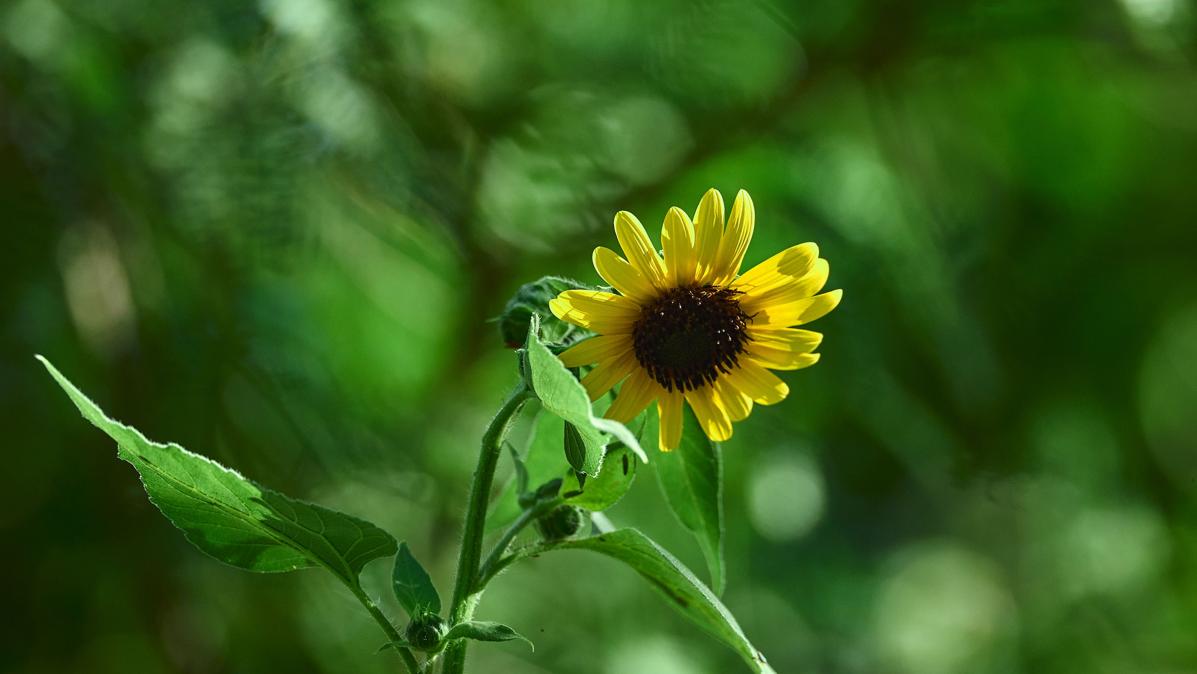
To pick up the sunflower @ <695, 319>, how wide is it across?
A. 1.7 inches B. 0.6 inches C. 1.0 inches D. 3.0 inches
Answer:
D. 3.0 inches
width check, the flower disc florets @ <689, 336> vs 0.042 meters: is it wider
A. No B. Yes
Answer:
A. No
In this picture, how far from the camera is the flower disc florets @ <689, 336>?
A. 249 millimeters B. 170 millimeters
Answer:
A. 249 millimeters
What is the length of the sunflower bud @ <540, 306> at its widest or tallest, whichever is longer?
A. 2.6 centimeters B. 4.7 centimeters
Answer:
A. 2.6 centimeters
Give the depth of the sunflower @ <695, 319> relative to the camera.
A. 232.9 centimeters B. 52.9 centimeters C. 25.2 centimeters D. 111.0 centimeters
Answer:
C. 25.2 centimeters
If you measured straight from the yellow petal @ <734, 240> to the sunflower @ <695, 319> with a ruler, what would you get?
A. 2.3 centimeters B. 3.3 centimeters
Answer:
A. 2.3 centimeters
